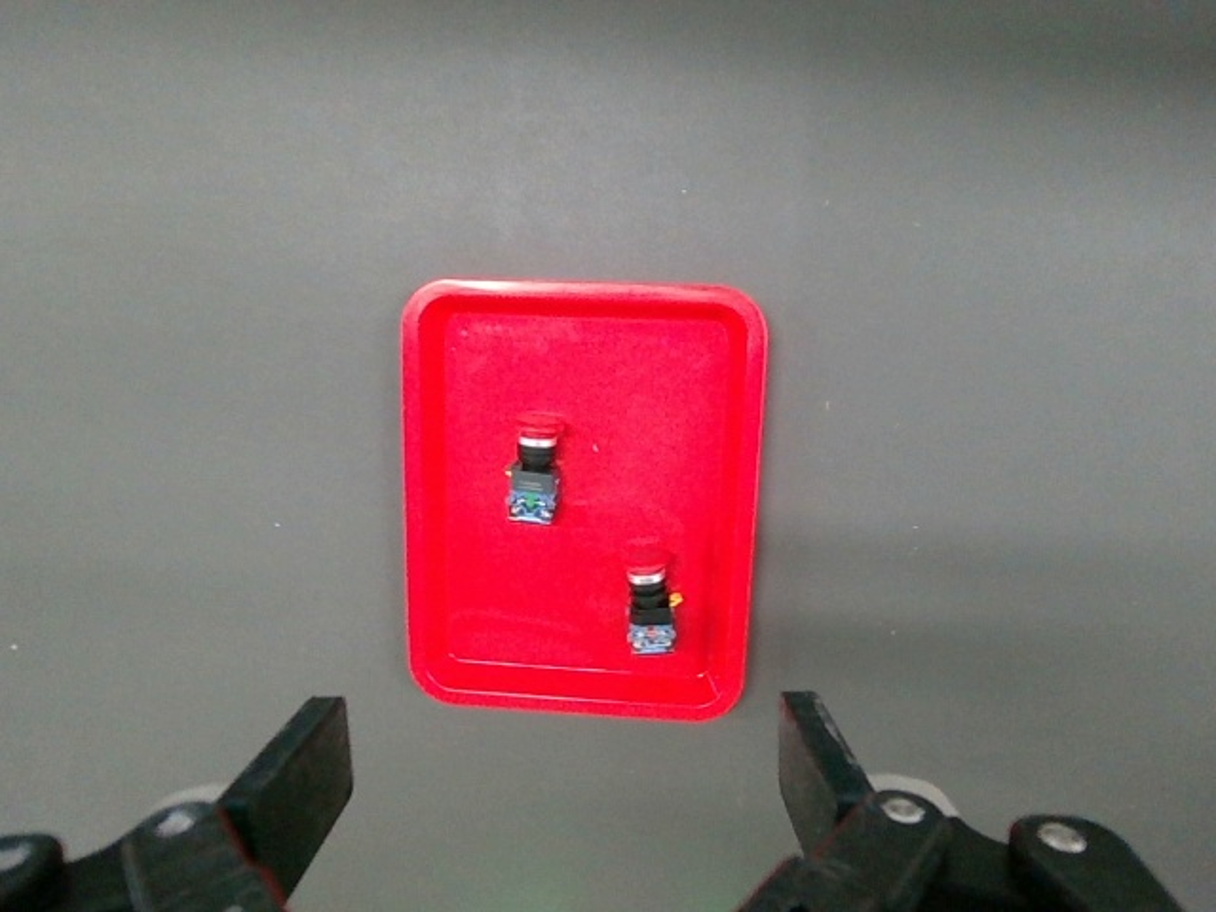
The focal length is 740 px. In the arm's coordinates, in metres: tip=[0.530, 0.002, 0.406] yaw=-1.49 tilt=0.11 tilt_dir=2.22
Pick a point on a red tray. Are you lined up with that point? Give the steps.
Red tray: pixel (648, 371)
Going straight down, the gripper lands at: (649, 466)
Offset right in the picture ≈ 0.001 m
Offset up in the picture ≈ 0.073 m
Picture right, in the arm's axes = (cos(yaw), sin(yaw)) = (cos(-1.49), sin(-1.49)) = (0.081, -0.997)
Picture up, in the arm's axes = (-sin(yaw), cos(yaw)) = (0.997, 0.081)
Move = offset right × picture right + offset up × picture up = 0.001 × (0.081, -0.997) + 0.073 × (0.997, 0.081) = (0.073, 0.005) m
Goal = tip + move = (0.530, 0.002) + (0.073, 0.005) = (0.603, 0.007) m
Length of the move = √(0.073² + 0.005²) = 0.073 m
Lined up (within 0.02 m)? 0.073 ≥ 0.02, so no
